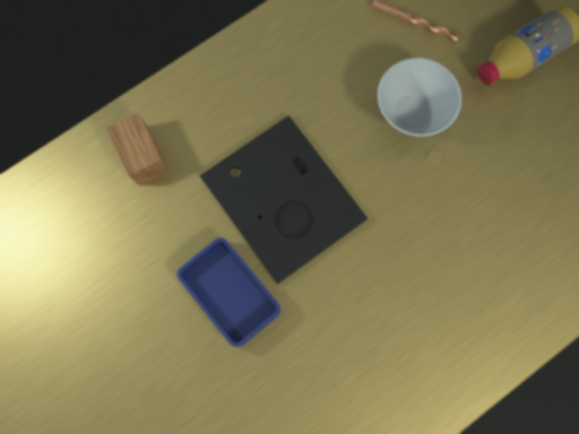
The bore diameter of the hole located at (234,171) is 1.5 centimetres.
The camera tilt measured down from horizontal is 78°.
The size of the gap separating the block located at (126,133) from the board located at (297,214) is 4.3 centimetres.
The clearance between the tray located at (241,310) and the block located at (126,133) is 12.0 centimetres.
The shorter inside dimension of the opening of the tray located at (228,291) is 6.7 centimetres.
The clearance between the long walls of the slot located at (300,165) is 1.1 centimetres.
